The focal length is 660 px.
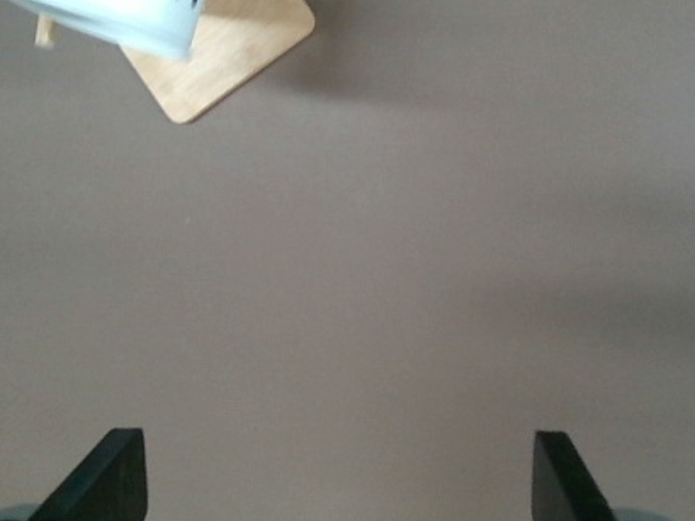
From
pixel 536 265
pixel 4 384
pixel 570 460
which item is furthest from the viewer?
pixel 4 384

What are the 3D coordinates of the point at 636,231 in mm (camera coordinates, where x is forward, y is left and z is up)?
(568, -255, 25)

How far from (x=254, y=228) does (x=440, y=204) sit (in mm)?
175

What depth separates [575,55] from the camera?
1.791 ft

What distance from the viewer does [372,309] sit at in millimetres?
617

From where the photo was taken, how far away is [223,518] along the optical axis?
2.241 feet

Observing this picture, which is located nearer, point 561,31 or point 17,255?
point 561,31

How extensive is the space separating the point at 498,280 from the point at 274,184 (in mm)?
223

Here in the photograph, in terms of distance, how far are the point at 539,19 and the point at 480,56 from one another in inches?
2.33

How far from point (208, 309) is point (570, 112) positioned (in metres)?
0.379

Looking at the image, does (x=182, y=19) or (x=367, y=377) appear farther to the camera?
(x=367, y=377)

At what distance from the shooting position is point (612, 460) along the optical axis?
24.08 inches

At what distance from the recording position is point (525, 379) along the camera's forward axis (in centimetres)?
60.9

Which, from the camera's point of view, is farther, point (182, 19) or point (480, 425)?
point (480, 425)

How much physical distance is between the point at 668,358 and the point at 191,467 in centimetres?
46.9

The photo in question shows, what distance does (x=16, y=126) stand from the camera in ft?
2.079

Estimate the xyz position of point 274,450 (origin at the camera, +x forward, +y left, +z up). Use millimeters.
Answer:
(660, 70, -185)

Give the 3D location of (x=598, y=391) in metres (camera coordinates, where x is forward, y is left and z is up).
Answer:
(0.600, -0.231, -0.120)

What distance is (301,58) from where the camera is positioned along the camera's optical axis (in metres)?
0.581

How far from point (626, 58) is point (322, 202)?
0.294m

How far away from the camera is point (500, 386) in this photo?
2.012 feet

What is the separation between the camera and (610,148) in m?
0.557

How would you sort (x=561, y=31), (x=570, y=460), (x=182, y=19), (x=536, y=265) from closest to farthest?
(x=570, y=460)
(x=182, y=19)
(x=561, y=31)
(x=536, y=265)
